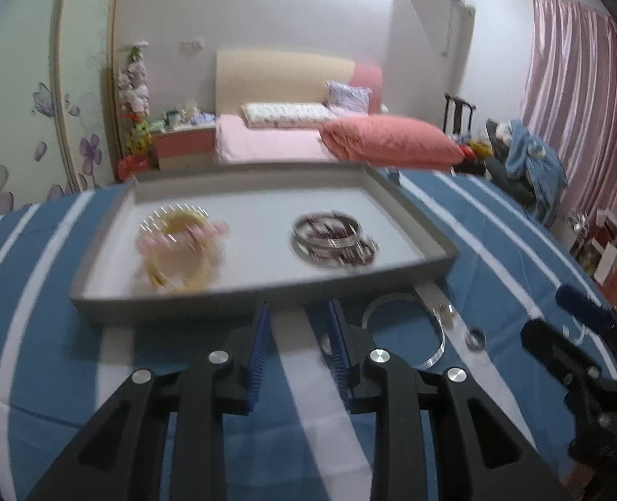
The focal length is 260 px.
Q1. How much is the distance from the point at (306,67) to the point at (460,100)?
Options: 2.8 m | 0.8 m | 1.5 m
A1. 1.5 m

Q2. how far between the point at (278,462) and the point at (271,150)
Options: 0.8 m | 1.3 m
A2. 1.3 m

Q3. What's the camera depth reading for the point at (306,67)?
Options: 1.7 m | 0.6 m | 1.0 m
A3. 1.7 m

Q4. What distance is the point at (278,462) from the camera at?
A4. 0.1 m

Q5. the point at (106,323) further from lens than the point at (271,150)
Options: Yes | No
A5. No

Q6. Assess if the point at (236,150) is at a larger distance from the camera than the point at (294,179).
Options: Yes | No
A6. Yes

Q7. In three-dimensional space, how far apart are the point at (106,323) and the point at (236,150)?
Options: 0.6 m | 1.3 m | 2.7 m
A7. 1.3 m

